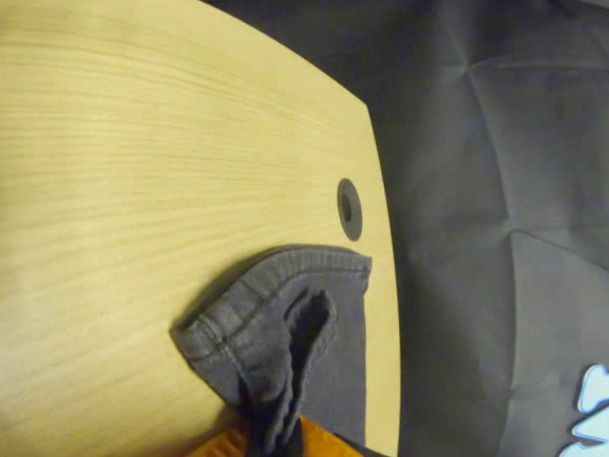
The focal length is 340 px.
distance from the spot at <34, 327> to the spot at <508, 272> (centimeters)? 66.3
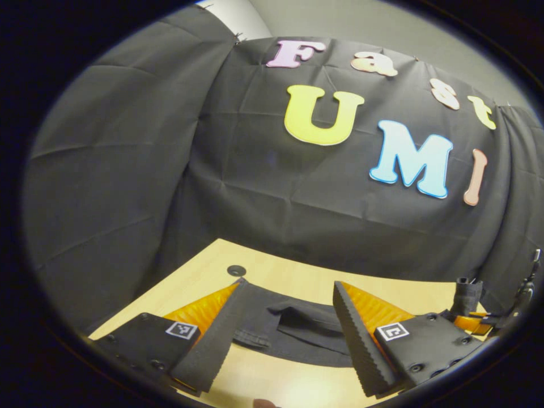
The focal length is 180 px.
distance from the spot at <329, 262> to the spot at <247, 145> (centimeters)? 76.0
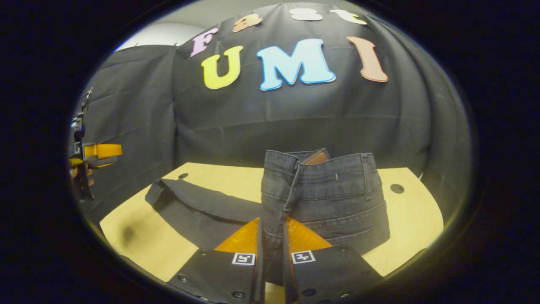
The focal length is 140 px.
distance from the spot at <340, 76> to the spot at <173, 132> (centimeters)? 122.7
